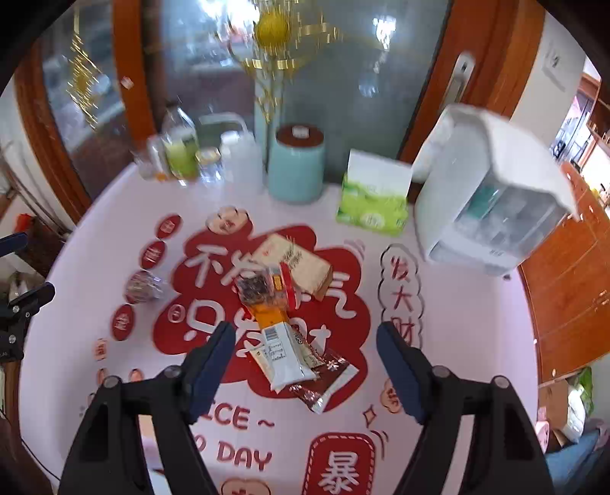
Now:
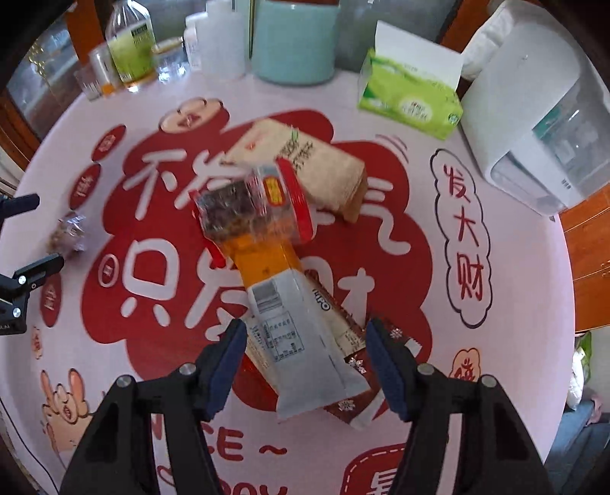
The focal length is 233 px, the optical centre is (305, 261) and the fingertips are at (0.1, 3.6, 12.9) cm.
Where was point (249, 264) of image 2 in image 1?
[263, 319]
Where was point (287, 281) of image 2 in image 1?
[281, 327]
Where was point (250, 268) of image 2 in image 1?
[263, 320]
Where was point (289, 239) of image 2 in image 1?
[284, 308]
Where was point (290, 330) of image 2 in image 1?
[280, 348]
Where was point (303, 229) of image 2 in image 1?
[291, 304]
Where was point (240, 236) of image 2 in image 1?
[259, 304]
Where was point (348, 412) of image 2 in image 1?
[310, 401]
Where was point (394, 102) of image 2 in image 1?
[358, 217]
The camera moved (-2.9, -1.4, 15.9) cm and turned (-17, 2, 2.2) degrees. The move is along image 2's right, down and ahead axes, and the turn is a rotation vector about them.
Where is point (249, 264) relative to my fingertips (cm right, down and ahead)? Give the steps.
In image 1: (263, 319)
Lens distortion: too large to triangulate
Estimated depth ≈ 14.9 cm
Right of the camera = (x - centre x) * depth / focal length = (249 - 305) * 14.9 / 233 = -3.6 cm
Down from the camera = (y - centre y) * depth / focal length = (264 - 261) * 14.9 / 233 = 0.2 cm
From the fingertips = (right, down, depth) - fingertips = (-3.6, 0.2, 14.9) - (0.1, 3.6, 12.9) = (-3.7, -3.4, 2.0) cm
Is that point where the fingertips would close? no
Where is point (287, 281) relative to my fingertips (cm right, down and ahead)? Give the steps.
In image 1: (281, 327)
Lens distortion: too large to triangulate
Estimated depth ≈ 13.7 cm
Right of the camera = (x - centre x) * depth / focal length = (287 - 305) * 13.7 / 233 = -1.1 cm
Down from the camera = (y - centre y) * depth / focal length = (281 - 261) * 13.7 / 233 = 1.2 cm
From the fingertips = (right, down, depth) - fingertips = (-1.1, 1.2, 13.7) - (0.1, 3.6, 12.9) = (-1.2, -2.4, 0.8) cm
Is that point where the fingertips would close? no
